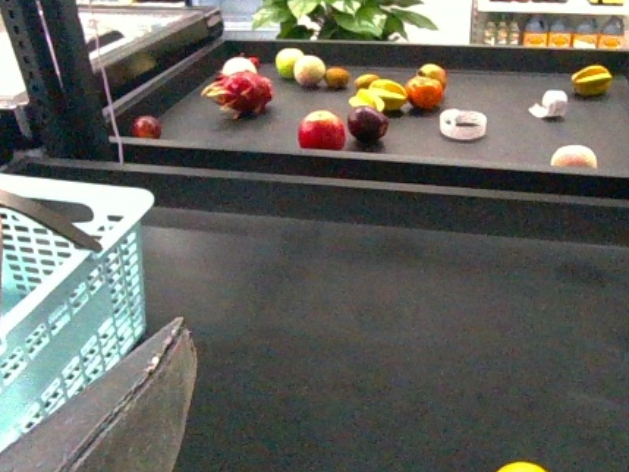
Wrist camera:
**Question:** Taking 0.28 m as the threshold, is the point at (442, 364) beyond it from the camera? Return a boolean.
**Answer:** True

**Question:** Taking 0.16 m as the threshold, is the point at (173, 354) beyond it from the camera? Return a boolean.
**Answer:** False

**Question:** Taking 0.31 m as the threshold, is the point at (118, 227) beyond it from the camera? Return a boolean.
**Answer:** True

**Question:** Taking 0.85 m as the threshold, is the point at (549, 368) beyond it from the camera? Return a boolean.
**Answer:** False

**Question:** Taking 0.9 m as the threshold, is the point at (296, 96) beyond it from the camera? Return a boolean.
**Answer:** True

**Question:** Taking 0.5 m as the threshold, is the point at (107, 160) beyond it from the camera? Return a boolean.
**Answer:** True

